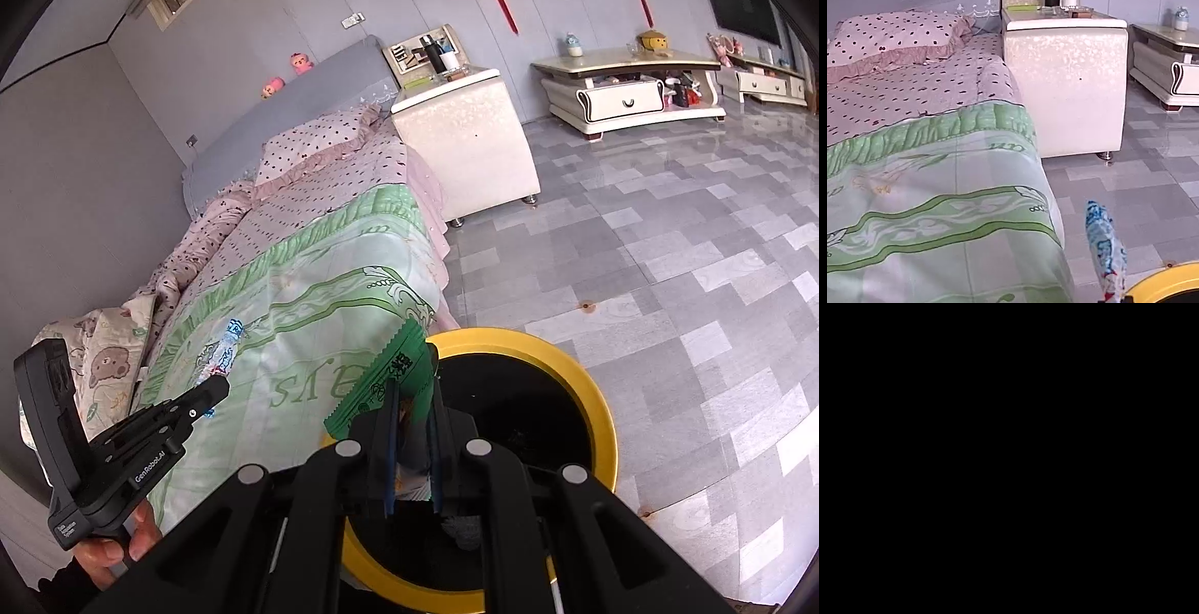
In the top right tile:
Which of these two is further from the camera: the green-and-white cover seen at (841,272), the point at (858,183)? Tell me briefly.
Probably the point at (858,183).

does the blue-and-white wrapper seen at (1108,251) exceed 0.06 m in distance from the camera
Yes

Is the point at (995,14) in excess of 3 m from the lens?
No

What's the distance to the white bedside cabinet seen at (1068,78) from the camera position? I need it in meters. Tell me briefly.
Looks like 1.218 m.

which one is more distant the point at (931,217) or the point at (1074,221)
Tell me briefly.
The point at (1074,221) is further.

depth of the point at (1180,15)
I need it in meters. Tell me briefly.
I'd estimate 2.014 m.

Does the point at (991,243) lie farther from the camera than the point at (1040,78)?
No

